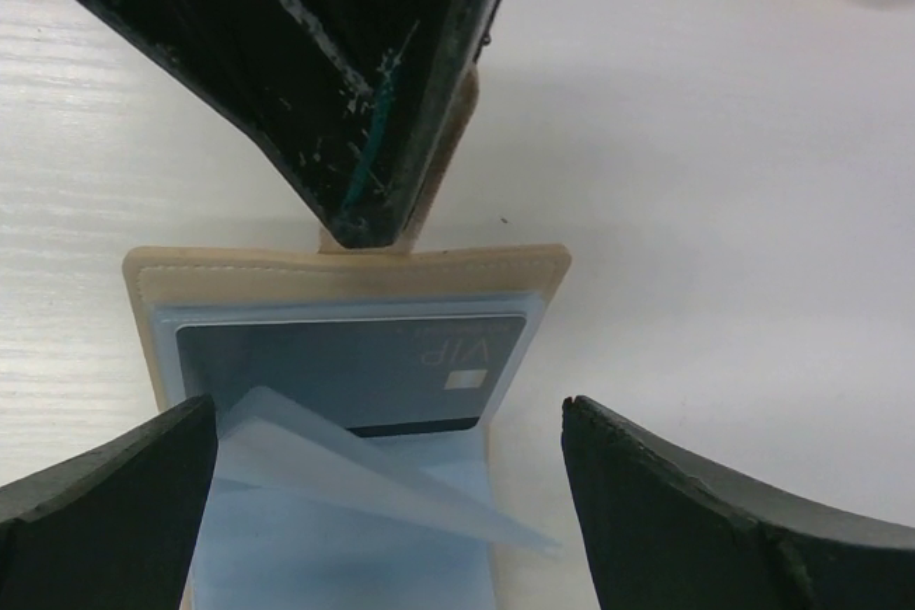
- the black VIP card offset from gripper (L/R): 3 millimeters to the right
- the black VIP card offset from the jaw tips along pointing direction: 14 millimeters
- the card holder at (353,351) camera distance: 150 millimeters
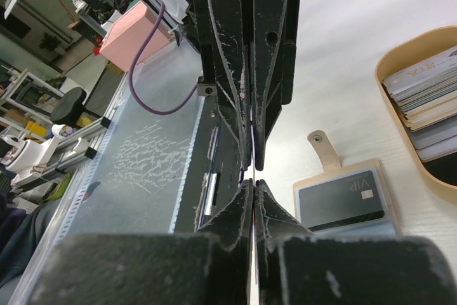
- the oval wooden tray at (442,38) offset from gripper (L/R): 201 millimeters to the right
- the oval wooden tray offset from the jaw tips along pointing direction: 199 millimeters
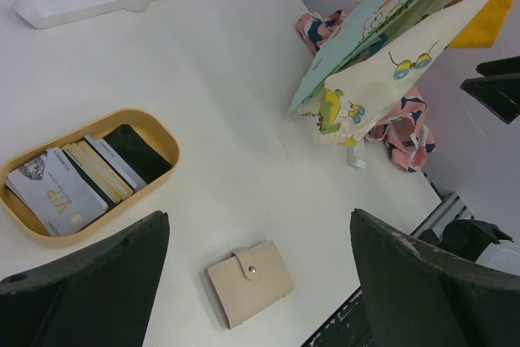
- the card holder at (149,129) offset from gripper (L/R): 144 millimeters to the left
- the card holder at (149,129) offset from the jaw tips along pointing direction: 227 millimeters
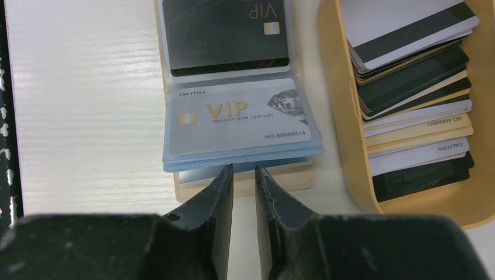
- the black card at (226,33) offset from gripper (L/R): 13 millimeters to the left
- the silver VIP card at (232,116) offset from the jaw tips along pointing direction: 32 millimeters
